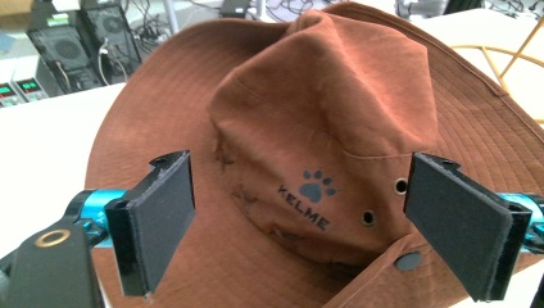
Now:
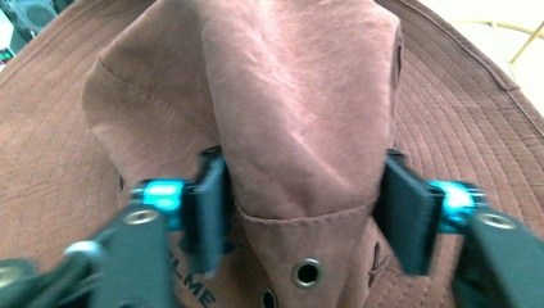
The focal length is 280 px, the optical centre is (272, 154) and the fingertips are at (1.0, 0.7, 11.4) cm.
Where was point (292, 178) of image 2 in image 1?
[390, 134]
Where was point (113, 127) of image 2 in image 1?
[234, 122]
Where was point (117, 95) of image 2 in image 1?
[240, 99]
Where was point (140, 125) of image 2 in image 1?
[253, 119]
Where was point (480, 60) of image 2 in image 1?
[477, 75]
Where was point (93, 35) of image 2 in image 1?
[178, 62]
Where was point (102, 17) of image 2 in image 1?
[186, 48]
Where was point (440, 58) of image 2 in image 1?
[446, 74]
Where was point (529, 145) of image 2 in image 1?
[519, 134]
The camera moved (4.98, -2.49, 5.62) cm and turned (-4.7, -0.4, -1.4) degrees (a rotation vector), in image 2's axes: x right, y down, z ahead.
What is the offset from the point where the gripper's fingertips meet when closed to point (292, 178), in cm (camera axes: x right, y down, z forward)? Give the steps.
Same point in image 1: (390, 134)
Lens distortion: small
Corrected for the turn = (390, 134) rotated by (4.7, 0.4, 1.4) degrees = (394, 114)
Disparity in x = 394 - 292 = 102 px
Pixels from centre = 394 - 272 = 122 px
Depth = (focal length · move right - pixels from centre · move ahead) / disparity = (280 · 4.98 - 122 · 5.62) / 102 = (1394.4 - 685.64) / 102 = 708.76 / 102 = 6.9 cm
Right of the camera = (x - centre x) · depth / focal length = (292 - 272) · 6.9 / 280 = 0.5 cm
Down from the camera = (y - centre y) · depth / focal length = (178 - 154) · 6.9 / 280 = 0.6 cm
From the fingertips = (right, down, depth) - fingertips = (0.5, 0.6, 6.9) - (1.0, 0.7, 11.4) = (-0.5, -0.1, -4.5) cm
Between the fingers? maybe
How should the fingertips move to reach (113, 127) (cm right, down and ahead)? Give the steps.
Same point in image 1: (234, 122)
Lens distortion: small
Corrected for the turn = (234, 122) rotated by (4.7, 0.4, 1.4) degrees = (237, 98)
Disparity in x = 237 - 113 = 124 px
Pixels from centre = 237 - 272 = -35 px
Depth = (focal length · move right - pixels from centre · move ahead) / disparity = (280 · 4.98 - (-35) · 5.62) / 124 = (1394.4 - (-196.7)) / 124 = 1591.1 / 124 = 12.8 cm
Right of the camera = (x - centre x) · depth / focal length = (113 - 272) · 12.8 / 280 = -7.3 cm
Down from the camera = (y - centre y) · depth / focal length = (127 - 154) · 12.8 / 280 = -1.2 cm
From the fingertips = (right, down, depth) - fingertips = (-7.3, -1.2, 12.8) - (1.0, 0.7, 11.4) = (-8.3, -1.9, 1.4) cm
Between the fingers? no
